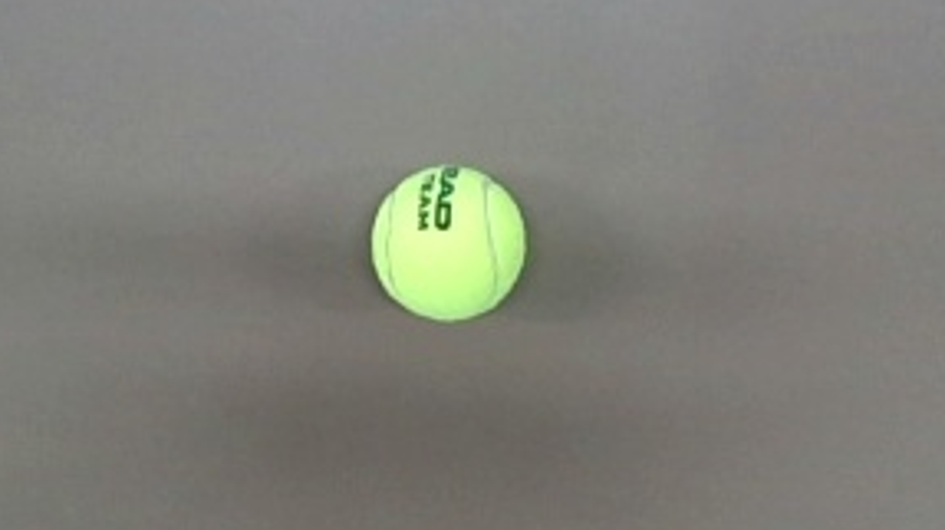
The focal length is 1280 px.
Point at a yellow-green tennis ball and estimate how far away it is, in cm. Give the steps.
Pixel: (452, 235)
Edge pixels: (449, 166), (449, 320)
Size in pixels = 320 − 166 = 154 px
True size ≈ 6.4 cm
Depth = focal length × true size / size in pixels = 1280 × 6.4 / 154 = 53.2 cm
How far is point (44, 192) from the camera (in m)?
0.574
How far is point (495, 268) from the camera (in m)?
0.520
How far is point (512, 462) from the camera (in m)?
0.600
